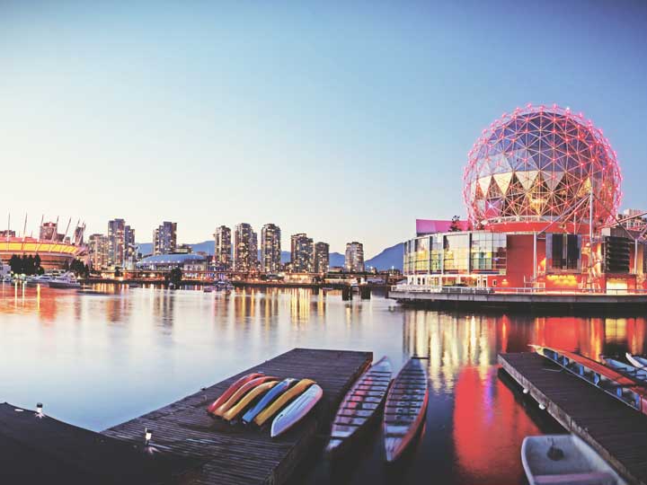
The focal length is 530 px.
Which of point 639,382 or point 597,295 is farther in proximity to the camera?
point 597,295

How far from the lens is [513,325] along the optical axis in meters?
45.2

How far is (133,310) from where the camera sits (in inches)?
2478

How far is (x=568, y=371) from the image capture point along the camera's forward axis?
18.6 m

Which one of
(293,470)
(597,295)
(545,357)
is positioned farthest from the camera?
(597,295)

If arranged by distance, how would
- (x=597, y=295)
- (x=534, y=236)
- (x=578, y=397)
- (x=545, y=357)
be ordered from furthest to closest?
(x=534, y=236), (x=597, y=295), (x=545, y=357), (x=578, y=397)

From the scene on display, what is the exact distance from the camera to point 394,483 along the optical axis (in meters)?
11.7

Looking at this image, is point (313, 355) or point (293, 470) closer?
point (293, 470)

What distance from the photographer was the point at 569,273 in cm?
6947

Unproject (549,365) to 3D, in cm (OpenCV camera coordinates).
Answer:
(874, 478, 2019)

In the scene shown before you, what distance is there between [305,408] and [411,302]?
6237cm

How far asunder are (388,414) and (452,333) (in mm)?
26548

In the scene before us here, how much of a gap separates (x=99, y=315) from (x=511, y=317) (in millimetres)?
41719

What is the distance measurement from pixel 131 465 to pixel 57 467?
1009 mm

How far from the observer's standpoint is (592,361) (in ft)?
59.1

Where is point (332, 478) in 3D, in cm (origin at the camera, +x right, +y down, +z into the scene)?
(22, 530, 1180)

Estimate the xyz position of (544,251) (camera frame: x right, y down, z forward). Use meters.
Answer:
(29.38, 1.27, 69.51)

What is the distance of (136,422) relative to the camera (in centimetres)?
1261

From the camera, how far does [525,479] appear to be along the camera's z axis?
11826mm

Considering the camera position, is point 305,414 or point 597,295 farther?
point 597,295

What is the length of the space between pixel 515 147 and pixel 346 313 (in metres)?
37.2

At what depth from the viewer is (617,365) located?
20001 mm

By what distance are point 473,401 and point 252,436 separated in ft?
32.3
